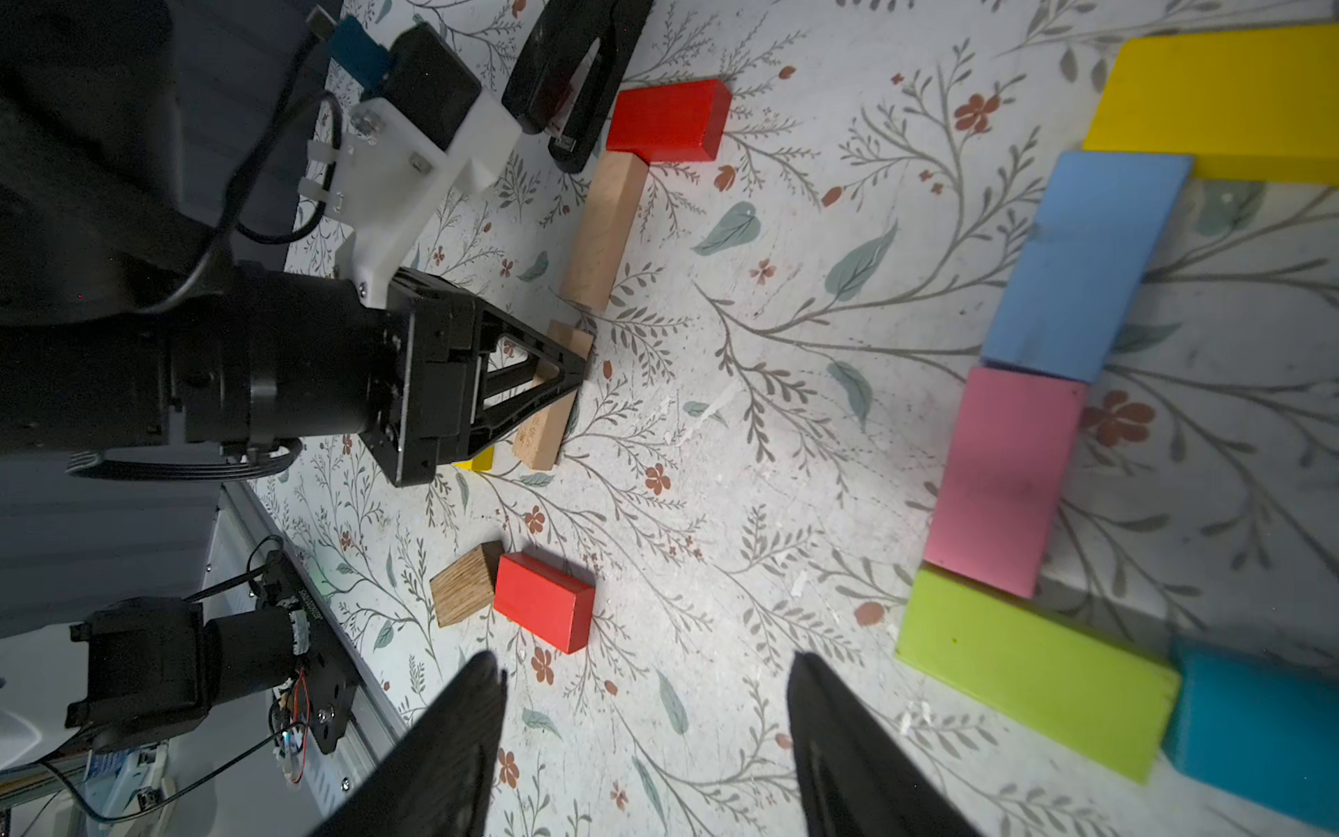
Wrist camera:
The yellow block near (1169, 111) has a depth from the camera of 12.9 centimetres.
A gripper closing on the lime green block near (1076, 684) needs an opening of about 3.1 centimetres.
